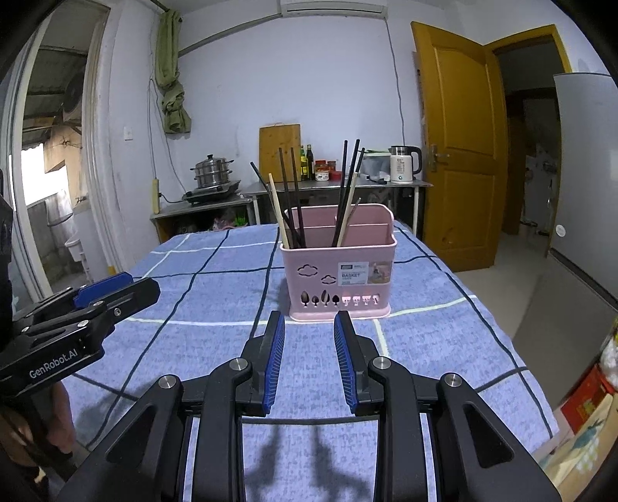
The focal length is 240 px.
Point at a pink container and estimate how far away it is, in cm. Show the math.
Location: (348, 277)
Endpoints: (284, 265), (393, 259)
Apparent span = √((393 − 284)² + (265 − 259)²) = 109 px
Actual span ≈ 13.6 cm
Distance from the camera = focal length × actual span / apparent span = 240 × 13.6 / 109 = 29.9 cm
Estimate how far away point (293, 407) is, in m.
0.201
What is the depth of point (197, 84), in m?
1.362
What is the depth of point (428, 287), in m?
0.359
